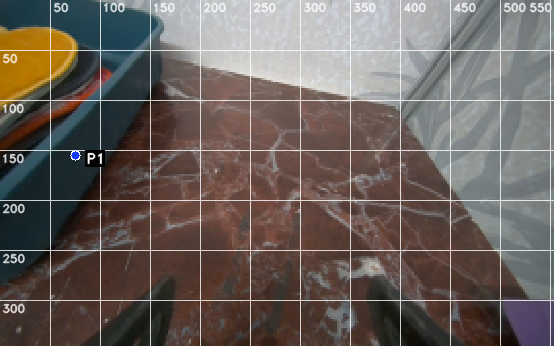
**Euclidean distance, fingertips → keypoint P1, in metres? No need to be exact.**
0.16

